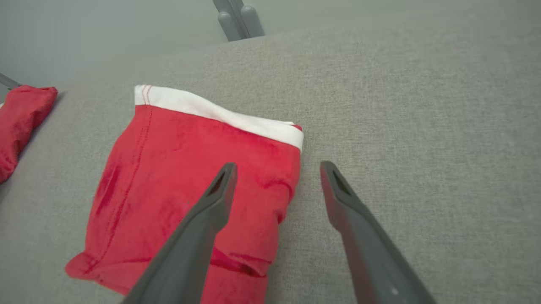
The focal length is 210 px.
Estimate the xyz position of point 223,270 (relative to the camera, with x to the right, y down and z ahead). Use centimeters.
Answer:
(-2.7, 7.1, 12.3)

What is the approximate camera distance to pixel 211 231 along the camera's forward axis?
0.251ft

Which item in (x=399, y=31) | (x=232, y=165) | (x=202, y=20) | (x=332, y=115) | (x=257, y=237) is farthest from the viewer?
(x=202, y=20)

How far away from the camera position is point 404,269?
59 mm

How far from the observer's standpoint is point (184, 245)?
6.5cm

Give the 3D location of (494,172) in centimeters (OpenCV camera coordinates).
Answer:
(15.5, 1.5, 13.7)

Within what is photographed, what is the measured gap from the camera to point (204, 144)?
16.1 cm

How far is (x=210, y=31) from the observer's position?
0.594 meters

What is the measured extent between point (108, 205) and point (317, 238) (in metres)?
0.163

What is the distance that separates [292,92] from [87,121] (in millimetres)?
296

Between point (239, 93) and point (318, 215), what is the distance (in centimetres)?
15.0

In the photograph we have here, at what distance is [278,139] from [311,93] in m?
0.079

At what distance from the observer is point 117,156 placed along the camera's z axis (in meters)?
0.174

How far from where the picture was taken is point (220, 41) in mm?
617

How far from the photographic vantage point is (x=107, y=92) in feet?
1.029

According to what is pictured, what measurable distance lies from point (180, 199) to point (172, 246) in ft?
0.306

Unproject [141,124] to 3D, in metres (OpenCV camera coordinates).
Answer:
(-0.109, -0.023, 0.176)

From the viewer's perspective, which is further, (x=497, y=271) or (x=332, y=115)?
(x=332, y=115)

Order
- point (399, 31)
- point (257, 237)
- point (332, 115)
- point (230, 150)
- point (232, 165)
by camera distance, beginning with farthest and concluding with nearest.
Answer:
point (399, 31) → point (332, 115) → point (230, 150) → point (257, 237) → point (232, 165)

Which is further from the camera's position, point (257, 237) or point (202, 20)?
point (202, 20)

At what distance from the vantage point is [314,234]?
0.151 metres

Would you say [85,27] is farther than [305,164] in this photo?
Yes

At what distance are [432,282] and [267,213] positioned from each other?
0.110m
